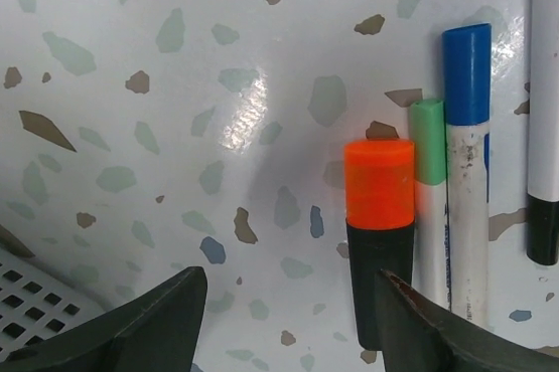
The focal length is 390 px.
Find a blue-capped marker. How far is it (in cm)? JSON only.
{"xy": [466, 44], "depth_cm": 12.4}
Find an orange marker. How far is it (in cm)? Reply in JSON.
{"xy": [379, 166], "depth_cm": 14.3}
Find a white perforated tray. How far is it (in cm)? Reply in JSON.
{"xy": [29, 307], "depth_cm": 17.7}
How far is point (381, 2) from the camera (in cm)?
13.3
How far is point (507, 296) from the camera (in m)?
0.18
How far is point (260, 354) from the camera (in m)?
0.22
